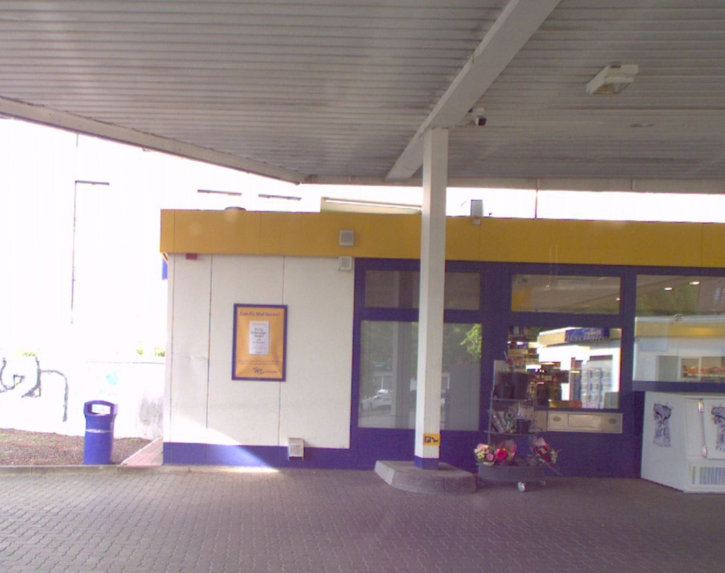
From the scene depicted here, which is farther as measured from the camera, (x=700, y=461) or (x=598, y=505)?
(x=700, y=461)

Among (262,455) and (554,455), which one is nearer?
(262,455)

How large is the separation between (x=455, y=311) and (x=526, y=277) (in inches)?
55.2

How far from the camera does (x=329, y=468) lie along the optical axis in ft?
30.0

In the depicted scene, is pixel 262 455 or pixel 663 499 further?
pixel 262 455

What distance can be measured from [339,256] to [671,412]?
469cm

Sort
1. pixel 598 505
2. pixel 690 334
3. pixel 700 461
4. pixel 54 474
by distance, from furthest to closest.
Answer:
pixel 690 334
pixel 700 461
pixel 54 474
pixel 598 505

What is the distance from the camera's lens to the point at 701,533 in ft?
22.7

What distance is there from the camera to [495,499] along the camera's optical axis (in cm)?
779

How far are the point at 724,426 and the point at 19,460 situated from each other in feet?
31.0

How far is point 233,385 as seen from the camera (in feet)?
29.9

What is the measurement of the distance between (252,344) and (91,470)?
284cm

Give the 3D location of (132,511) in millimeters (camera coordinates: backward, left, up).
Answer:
(-6364, 2363, -2253)

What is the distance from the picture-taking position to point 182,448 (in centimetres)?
887

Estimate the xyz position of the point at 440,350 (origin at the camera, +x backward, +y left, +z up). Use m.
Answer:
(-9.78, -1.00, -0.89)

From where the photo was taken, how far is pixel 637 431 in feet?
32.9

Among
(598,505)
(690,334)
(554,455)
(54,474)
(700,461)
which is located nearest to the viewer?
(598,505)

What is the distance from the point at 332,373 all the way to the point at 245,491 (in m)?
2.37

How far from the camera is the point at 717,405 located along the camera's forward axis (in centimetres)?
927

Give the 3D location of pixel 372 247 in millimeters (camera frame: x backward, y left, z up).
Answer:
(-9627, -48, 509)

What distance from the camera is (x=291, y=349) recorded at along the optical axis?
9.30 meters

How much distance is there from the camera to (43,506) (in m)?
6.51

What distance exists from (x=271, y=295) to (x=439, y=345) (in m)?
2.45
